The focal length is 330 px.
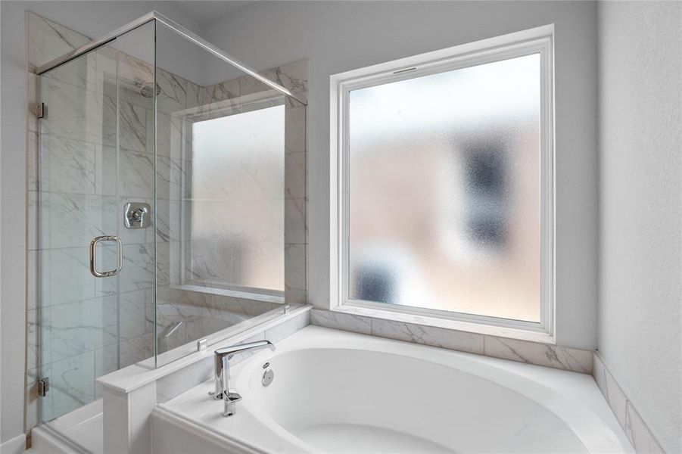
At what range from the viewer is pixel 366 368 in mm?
1689

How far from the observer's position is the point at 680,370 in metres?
0.74

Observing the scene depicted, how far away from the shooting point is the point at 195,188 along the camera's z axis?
1547 millimetres

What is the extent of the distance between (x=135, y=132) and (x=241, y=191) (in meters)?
0.55

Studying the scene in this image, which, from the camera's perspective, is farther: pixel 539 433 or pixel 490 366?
pixel 490 366

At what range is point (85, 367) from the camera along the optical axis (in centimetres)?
160

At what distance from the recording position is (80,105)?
158cm

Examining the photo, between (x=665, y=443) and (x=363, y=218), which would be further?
(x=363, y=218)

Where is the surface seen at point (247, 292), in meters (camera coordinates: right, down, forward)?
(-0.52, 0.36, 1.83)

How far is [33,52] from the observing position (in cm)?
158

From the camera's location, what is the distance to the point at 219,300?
65.8 inches

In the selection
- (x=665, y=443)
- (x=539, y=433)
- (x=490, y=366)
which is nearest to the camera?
(x=665, y=443)

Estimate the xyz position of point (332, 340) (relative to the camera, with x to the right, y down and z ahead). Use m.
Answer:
(-0.05, 0.62, 1.81)

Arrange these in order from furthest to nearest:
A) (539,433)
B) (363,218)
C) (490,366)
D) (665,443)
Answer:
(363,218), (490,366), (539,433), (665,443)

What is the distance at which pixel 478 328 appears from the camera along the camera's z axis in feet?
5.55

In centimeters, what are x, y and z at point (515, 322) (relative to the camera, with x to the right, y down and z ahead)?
(89, 49, 168)

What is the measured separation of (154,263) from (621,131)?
183 cm

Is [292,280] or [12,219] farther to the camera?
[292,280]

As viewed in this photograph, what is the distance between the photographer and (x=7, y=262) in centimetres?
150

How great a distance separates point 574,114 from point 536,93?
0.26 metres

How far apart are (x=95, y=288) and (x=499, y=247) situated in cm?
203

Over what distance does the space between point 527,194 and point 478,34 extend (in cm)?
83

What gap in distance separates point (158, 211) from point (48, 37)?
1120mm
